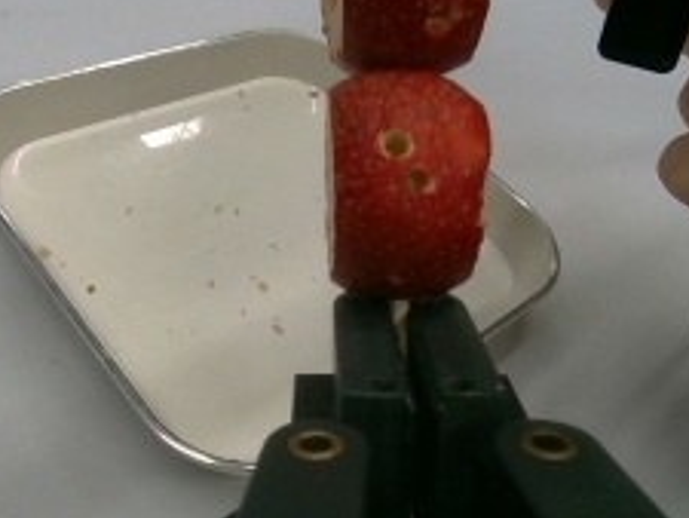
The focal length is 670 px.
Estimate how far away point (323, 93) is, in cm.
27.2
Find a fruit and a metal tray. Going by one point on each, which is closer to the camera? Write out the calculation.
Fruit: pixel (408, 154), depth ≈ 8.7 cm
Metal tray: pixel (142, 160), depth ≈ 22.3 cm
Depths: 8.7 < 22.3
Closer to the camera: fruit
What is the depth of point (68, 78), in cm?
21.6
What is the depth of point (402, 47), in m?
0.090
